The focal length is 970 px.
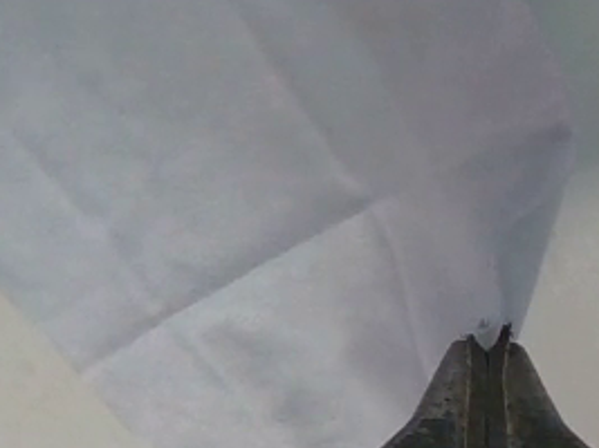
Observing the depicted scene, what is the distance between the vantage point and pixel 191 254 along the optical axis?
205 mm

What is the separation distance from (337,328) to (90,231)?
5.5 cm

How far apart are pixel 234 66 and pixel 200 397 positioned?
0.252ft

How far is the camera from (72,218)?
0.212 m

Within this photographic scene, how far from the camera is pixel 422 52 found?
17.0 centimetres

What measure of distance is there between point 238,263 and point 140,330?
0.102 ft

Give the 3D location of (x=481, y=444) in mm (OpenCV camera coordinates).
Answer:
(19, 23, 100)

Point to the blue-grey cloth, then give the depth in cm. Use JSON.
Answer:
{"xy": [236, 164], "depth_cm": 19.3}

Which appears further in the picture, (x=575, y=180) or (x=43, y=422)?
(x=43, y=422)

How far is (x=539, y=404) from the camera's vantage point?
11.1cm

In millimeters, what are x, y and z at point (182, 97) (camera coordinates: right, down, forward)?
(-21, -24, 191)

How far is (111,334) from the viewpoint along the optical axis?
0.727ft

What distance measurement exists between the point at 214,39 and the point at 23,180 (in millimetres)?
55

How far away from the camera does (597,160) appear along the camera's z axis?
166mm

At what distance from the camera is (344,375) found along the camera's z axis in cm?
20.5

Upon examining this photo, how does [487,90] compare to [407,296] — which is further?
[407,296]

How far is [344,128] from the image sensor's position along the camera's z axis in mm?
182

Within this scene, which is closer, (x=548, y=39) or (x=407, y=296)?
(x=548, y=39)
